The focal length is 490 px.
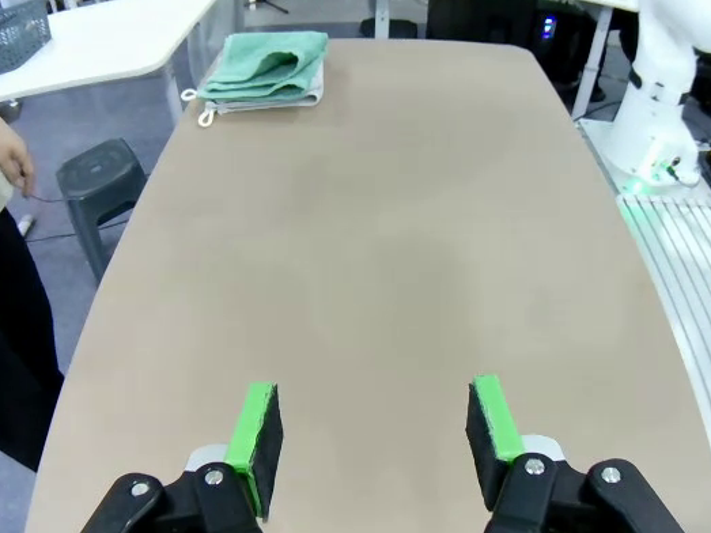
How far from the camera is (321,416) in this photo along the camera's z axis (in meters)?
0.387

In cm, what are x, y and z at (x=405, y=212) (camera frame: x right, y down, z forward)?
(5.6, -6.0, 54.7)

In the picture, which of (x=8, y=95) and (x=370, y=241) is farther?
(x=8, y=95)

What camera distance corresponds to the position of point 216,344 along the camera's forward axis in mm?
433

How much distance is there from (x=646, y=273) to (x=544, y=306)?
0.143 m

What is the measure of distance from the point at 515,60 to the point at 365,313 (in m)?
0.634

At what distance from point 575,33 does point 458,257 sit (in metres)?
2.549

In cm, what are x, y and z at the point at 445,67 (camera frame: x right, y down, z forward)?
(15.3, -34.4, 79.5)

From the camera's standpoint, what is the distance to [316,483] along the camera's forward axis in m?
0.350

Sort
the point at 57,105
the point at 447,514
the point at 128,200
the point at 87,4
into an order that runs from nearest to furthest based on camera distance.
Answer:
the point at 447,514 → the point at 128,200 → the point at 57,105 → the point at 87,4

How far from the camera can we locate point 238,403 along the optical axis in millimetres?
395

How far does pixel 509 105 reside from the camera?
2.338ft

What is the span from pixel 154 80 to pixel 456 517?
3.075 metres

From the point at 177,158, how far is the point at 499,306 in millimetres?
457

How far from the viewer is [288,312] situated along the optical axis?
0.458m

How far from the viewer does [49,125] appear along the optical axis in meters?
2.507

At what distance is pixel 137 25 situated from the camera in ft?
3.464

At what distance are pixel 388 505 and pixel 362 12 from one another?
11.861 feet

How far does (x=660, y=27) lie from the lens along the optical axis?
2.097 feet

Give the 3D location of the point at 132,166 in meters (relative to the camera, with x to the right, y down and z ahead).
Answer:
(-0.696, -0.310, 1.411)

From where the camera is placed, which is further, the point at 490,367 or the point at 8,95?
the point at 8,95

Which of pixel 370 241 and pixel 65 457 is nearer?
pixel 65 457

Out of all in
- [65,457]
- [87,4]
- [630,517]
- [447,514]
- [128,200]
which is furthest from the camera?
[87,4]
